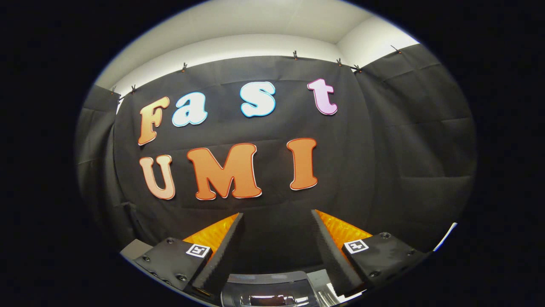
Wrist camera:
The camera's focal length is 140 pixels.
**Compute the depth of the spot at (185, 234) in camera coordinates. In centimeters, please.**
roughly 68 centimeters

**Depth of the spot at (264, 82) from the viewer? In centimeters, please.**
roughly 72 centimeters

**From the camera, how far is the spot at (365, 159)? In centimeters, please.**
roughly 80 centimeters

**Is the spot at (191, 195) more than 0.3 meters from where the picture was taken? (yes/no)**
yes

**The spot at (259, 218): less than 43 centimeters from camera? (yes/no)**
no

